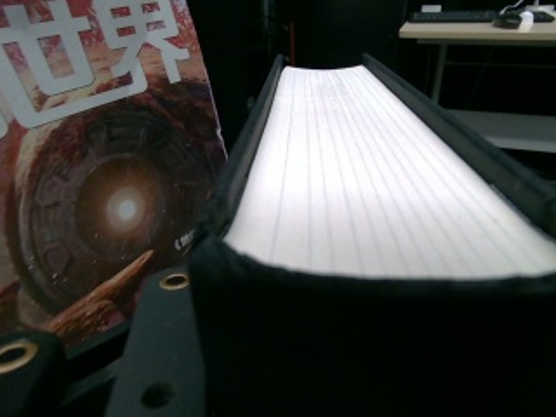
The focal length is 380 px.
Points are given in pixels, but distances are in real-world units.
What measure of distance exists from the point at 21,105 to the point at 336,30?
1.595 metres

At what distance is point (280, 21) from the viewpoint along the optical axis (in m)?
1.741

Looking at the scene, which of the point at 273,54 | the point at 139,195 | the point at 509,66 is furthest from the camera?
the point at 273,54

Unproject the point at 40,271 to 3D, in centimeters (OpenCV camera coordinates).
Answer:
(-9.8, 2.6, 16.2)

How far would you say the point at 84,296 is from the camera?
0.178m

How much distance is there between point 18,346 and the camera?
66 millimetres

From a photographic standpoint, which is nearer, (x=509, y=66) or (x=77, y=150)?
(x=77, y=150)

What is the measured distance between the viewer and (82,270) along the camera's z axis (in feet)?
0.578

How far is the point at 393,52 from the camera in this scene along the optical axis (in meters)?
1.343

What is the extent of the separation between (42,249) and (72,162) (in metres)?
0.038

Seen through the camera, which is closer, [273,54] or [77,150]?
[77,150]

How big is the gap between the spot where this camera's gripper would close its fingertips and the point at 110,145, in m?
0.120

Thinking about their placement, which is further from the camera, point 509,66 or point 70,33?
point 509,66

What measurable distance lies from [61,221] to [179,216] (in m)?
0.062

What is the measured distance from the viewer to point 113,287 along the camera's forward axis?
0.190m

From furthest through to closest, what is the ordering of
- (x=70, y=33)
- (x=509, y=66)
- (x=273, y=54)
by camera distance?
(x=273, y=54), (x=509, y=66), (x=70, y=33)

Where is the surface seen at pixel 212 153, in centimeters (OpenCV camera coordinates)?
(-3.8, -3.2, 22.5)

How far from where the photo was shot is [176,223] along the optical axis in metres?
0.214

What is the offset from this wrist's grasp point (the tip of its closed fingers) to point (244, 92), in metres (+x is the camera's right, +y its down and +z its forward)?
(-0.135, -0.421, 1.253)

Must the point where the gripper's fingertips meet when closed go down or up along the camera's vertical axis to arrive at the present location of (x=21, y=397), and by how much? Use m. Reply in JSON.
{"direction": "down", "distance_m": 0.021}

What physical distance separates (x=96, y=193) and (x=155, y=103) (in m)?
0.053

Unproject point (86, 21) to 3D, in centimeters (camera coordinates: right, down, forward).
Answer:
(-8.0, -7.8, 16.2)

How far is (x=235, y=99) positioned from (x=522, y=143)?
119.9 cm

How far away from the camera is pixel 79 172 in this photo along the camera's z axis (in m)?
0.169

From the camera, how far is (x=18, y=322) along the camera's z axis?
156mm

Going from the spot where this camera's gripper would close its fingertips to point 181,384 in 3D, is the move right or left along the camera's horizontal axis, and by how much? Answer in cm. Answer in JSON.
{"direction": "left", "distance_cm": 3.1}

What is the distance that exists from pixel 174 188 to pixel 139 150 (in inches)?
1.13
